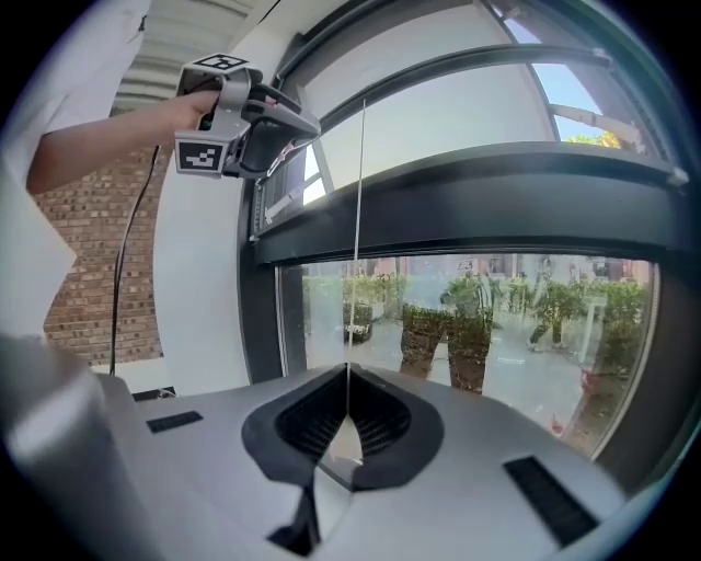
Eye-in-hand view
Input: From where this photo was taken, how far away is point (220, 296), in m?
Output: 0.420 metres.
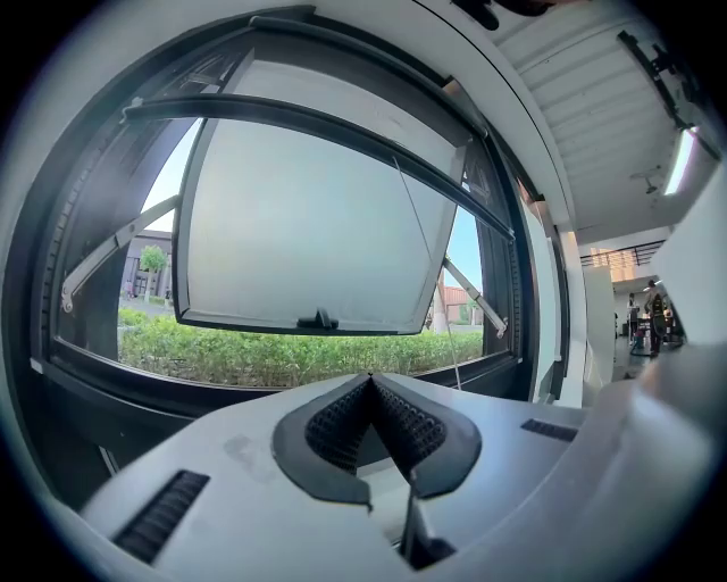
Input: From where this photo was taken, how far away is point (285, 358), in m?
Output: 0.957 metres.
